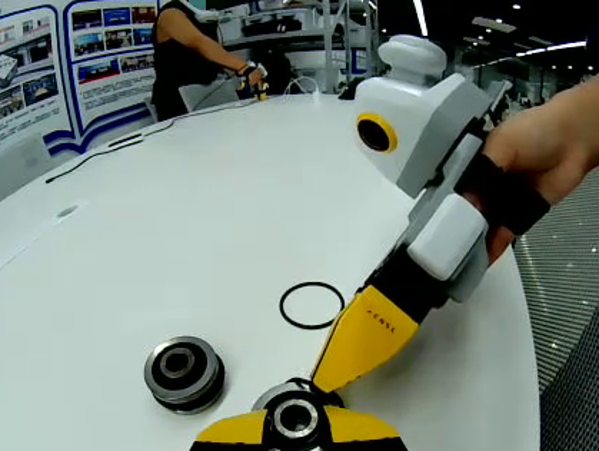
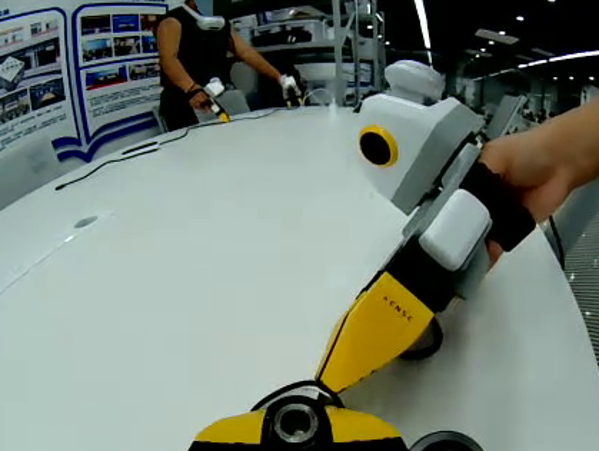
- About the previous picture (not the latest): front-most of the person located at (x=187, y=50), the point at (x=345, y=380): The point at (x=345, y=380)
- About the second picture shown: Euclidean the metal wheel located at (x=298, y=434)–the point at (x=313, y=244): 185 mm
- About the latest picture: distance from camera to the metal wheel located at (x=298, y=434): 105 mm
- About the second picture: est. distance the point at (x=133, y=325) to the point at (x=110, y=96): 2396 mm
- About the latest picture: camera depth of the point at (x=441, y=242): 106 mm
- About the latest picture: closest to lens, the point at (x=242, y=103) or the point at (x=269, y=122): The point at (x=269, y=122)
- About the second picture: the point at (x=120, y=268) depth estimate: 254 mm
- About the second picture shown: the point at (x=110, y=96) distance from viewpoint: 1862 mm
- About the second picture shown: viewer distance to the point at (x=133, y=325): 186 mm
